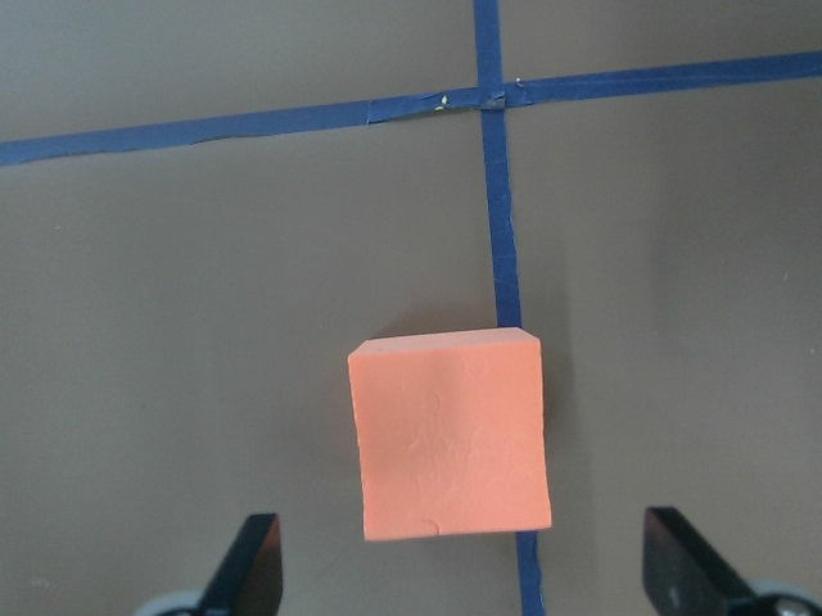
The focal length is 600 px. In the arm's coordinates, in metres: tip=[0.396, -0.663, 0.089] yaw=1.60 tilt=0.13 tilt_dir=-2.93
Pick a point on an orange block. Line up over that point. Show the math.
Orange block: pixel (448, 434)
Spot straight below the gripper: (454, 496)
Error right in the image ≈ -0.001 m
Error up in the image ≈ 0.020 m
Image right, in the arm's axes = (cos(yaw), sin(yaw)) = (cos(1.60), sin(1.60)) = (-0.029, 1.000)
Image up, in the arm's axes = (-sin(yaw), cos(yaw)) = (-1.000, -0.029)
Move = error right × image right + error up × image up = -0.001 × (-0.029, 1.000) + 0.020 × (-1.000, -0.029) = (-0.020, -0.002) m
New position = tip + move = (0.396, -0.663) + (-0.020, -0.002) = (0.376, -0.665) m
Length of the move = √((-0.020)² + (-0.002)²) = 0.02010 m
Already lined up (within 0.02 m)? 0.02010 ≥ 0.02, so no
